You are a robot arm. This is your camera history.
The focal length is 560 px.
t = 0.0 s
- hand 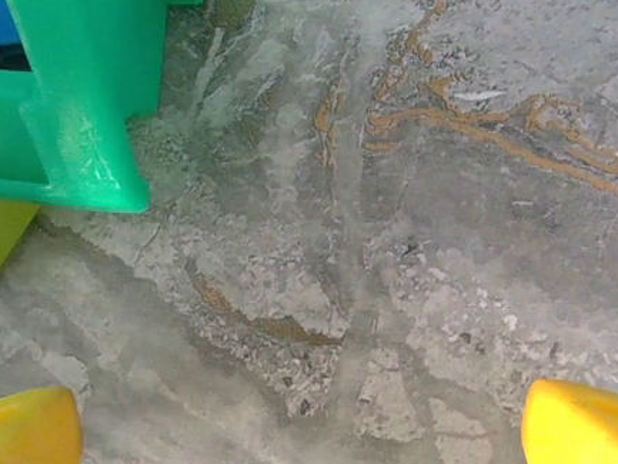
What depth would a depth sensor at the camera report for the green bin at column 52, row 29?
7.5 centimetres

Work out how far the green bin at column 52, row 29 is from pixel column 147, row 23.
4.9 centimetres

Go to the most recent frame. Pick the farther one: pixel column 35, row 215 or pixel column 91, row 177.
pixel column 35, row 215

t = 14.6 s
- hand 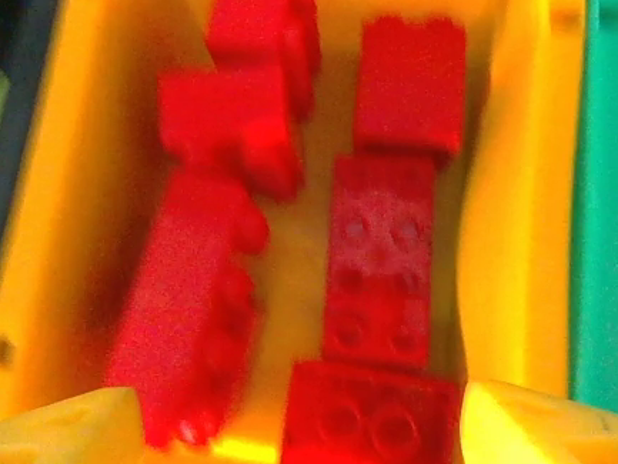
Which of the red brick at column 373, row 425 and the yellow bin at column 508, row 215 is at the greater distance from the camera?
the red brick

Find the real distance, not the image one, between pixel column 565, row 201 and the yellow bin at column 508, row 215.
1.2 centimetres

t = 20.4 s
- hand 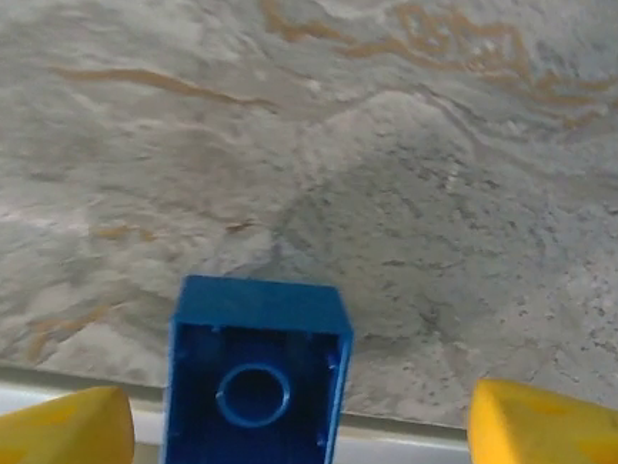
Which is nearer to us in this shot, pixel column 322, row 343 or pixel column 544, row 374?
pixel column 322, row 343

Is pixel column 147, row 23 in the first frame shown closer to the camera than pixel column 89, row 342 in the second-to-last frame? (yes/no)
yes

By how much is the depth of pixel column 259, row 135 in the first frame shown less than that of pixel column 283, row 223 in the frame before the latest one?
6.3 centimetres

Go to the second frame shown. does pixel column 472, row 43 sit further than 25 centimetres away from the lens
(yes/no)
no

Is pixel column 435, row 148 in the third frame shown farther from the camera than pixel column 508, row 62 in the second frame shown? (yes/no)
no

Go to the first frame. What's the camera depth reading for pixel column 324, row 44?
13.0 centimetres

